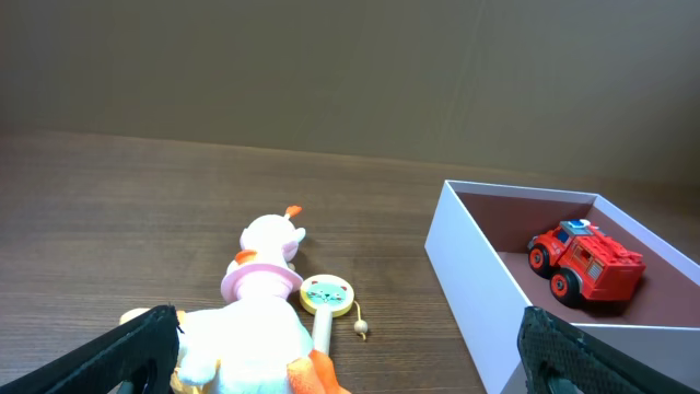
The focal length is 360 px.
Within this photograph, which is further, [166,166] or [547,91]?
[547,91]

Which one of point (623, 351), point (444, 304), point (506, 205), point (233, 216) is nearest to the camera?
point (623, 351)

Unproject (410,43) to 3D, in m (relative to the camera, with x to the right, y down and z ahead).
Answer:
(0.094, -0.240, 0.550)

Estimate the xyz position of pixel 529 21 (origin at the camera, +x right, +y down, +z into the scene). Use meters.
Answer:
(0.280, -0.275, 0.548)

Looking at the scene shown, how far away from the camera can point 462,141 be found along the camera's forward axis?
2.124 feet

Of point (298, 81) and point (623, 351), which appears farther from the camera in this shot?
point (298, 81)

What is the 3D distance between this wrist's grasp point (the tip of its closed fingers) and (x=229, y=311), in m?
0.15

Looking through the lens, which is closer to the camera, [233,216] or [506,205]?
[506,205]

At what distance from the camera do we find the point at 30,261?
12.66 inches

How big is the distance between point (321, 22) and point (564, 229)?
1.397 feet

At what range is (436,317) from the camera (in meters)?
0.33

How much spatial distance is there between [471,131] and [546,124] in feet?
0.46

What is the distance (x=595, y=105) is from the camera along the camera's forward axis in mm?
635

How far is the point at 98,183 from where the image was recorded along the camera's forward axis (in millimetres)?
448

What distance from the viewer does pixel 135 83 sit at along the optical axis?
54.2cm

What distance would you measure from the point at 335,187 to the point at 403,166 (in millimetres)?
158

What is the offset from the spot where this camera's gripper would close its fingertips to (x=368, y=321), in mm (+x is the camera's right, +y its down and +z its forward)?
(17, 76, 221)

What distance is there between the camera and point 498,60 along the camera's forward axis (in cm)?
57.7

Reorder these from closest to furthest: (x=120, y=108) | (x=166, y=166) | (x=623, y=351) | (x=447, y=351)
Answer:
(x=623, y=351) < (x=447, y=351) < (x=166, y=166) < (x=120, y=108)

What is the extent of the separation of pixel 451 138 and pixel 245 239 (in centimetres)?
44.4

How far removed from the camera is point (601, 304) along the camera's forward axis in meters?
0.37

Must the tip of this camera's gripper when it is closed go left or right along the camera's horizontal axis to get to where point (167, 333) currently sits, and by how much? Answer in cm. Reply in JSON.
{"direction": "left", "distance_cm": 4.5}

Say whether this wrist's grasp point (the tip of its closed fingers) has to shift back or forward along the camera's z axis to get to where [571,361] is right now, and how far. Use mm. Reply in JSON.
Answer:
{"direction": "back", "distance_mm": 22}

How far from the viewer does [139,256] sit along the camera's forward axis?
0.35 meters

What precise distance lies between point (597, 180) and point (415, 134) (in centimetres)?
39.4

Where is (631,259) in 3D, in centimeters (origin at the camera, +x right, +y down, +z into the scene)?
(26.8, 5.9, 33.5)

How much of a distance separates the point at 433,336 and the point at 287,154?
0.39 m
